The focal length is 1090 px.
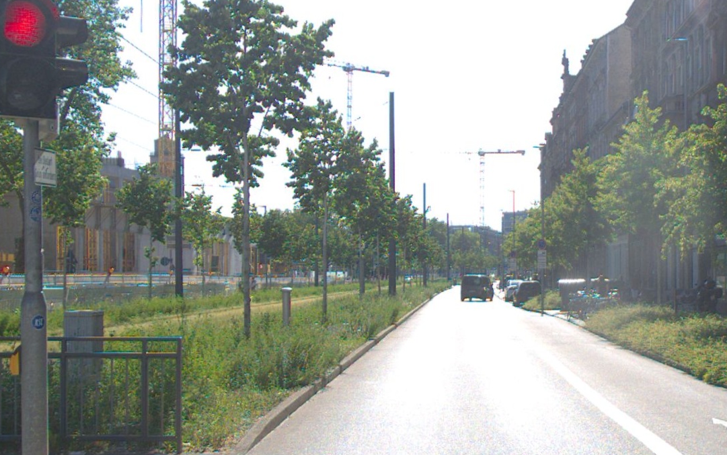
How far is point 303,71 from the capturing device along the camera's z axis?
17.3m

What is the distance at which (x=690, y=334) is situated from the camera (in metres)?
23.0

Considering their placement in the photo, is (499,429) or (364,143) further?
(364,143)

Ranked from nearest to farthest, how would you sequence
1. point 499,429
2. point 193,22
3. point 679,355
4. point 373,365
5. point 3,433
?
point 3,433 < point 499,429 < point 193,22 < point 373,365 < point 679,355

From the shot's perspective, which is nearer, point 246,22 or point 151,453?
point 151,453

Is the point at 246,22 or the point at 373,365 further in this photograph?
the point at 373,365

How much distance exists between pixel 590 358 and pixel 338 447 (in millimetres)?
13402

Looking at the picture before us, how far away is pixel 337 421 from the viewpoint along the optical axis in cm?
1181

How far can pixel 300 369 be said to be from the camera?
48.6 ft

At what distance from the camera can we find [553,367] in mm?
19516

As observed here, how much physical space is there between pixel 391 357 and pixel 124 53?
161 ft

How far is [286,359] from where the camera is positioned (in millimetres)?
14570

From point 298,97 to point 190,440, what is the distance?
7772 millimetres

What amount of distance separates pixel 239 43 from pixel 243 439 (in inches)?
297

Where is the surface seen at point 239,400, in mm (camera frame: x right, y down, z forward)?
(-1380, 1838, 12257)

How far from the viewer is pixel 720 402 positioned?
1431 centimetres

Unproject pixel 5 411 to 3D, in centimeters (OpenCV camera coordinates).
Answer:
(-317, 157, 1002)

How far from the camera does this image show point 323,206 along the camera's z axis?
26.8 meters

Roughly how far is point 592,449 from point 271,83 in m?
9.20

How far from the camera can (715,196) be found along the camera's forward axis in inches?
996

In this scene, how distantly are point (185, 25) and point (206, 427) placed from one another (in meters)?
7.79

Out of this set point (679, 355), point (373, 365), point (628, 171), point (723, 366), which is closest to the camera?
point (723, 366)

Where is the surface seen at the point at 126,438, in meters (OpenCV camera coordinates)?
(-2.03, 1.74, 9.60)
